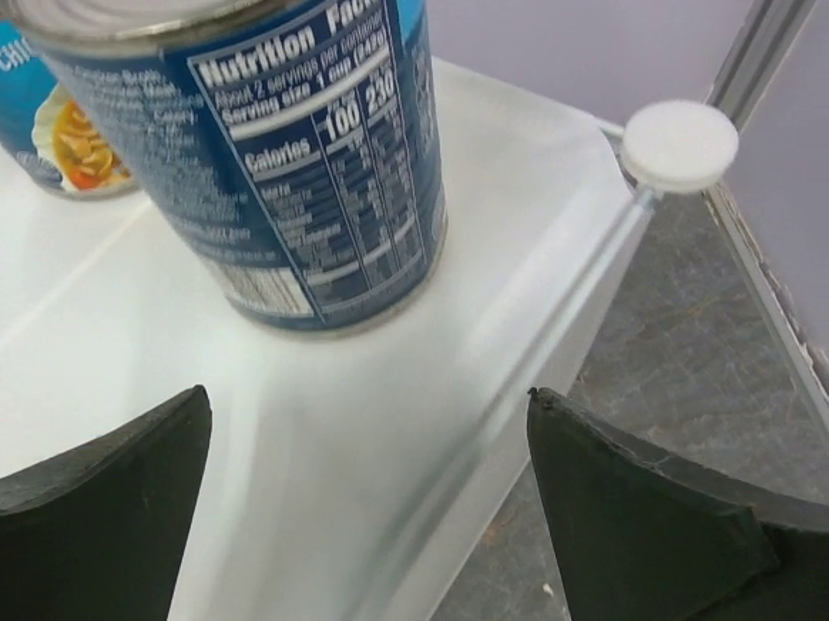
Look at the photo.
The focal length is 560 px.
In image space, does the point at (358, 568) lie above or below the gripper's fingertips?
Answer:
below
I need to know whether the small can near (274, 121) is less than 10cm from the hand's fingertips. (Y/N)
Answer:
Y
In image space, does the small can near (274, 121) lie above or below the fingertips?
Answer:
above
